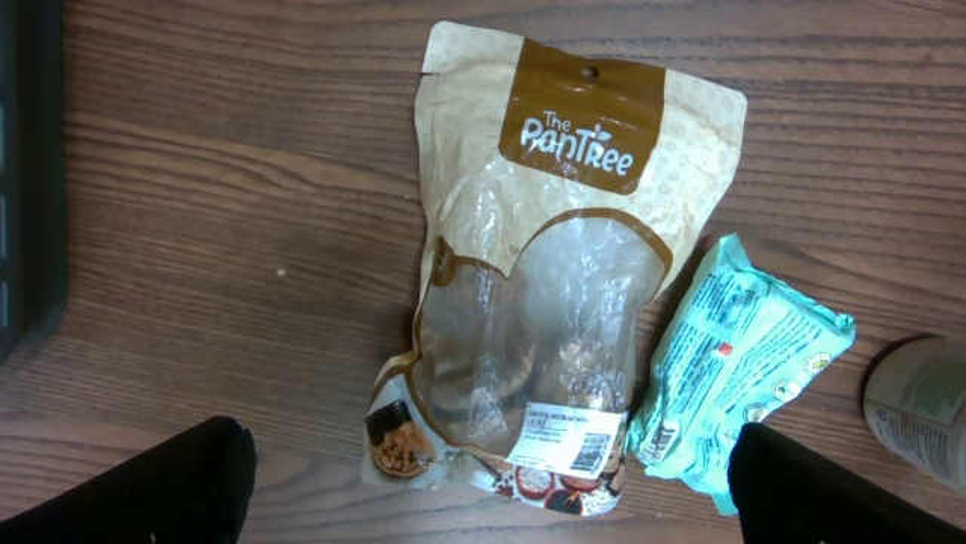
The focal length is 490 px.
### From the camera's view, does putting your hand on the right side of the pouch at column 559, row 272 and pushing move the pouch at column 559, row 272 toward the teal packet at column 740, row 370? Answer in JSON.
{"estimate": "no"}

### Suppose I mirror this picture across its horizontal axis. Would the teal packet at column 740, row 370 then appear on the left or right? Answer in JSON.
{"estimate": "right"}

